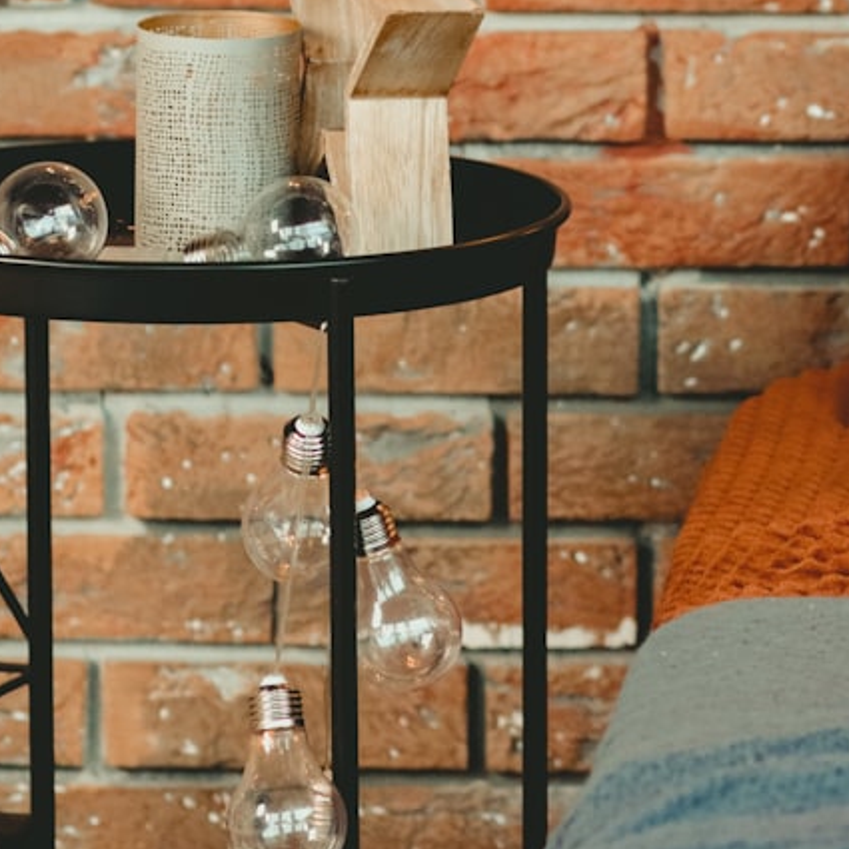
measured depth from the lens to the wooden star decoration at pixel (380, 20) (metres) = 1.632
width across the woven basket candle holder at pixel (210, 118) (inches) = 3.5
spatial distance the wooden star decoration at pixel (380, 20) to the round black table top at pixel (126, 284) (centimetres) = 18.0
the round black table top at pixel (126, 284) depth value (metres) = 1.614
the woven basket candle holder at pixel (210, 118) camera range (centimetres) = 175.7
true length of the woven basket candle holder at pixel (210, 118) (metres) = 0.134
